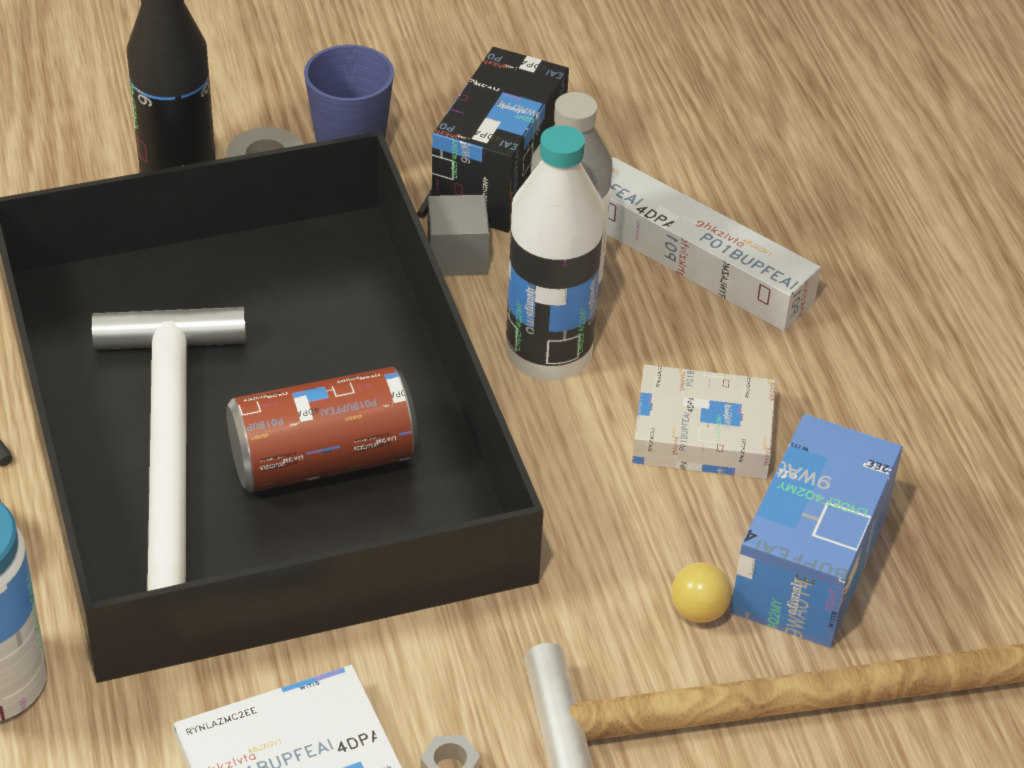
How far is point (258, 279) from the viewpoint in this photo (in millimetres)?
1728

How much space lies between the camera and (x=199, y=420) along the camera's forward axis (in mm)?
1624

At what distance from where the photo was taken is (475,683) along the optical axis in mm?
1475

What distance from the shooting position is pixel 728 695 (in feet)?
4.737

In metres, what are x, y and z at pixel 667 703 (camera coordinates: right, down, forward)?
(0.098, 0.202, 1.438)

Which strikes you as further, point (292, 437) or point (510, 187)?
point (510, 187)

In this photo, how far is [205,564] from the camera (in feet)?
5.027

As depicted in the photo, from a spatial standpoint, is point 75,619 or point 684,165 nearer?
point 75,619

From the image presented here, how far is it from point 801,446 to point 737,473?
0.282ft

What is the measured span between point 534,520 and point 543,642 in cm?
8.3

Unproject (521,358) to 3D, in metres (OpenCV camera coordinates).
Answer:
(0.007, -0.019, 1.663)

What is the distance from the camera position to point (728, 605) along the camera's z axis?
150.3 centimetres

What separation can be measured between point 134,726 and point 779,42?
868 mm

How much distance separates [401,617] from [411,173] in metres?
0.451

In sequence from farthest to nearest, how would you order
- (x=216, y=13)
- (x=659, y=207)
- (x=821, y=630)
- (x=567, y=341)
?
(x=216, y=13) → (x=659, y=207) → (x=567, y=341) → (x=821, y=630)

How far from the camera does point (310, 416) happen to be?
154.4 cm

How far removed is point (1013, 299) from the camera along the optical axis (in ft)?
5.728
